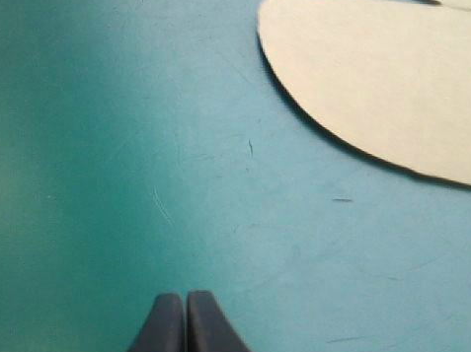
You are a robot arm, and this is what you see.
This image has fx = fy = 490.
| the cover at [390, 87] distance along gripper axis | 156 millimetres |
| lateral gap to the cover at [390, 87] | Right: 109 millimetres |
